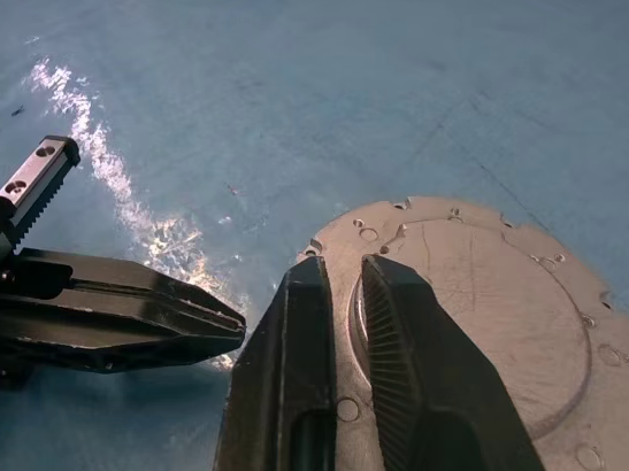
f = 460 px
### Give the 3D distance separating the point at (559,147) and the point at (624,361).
145 millimetres

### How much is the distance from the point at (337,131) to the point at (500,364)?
165 millimetres

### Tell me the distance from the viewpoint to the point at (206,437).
146 millimetres

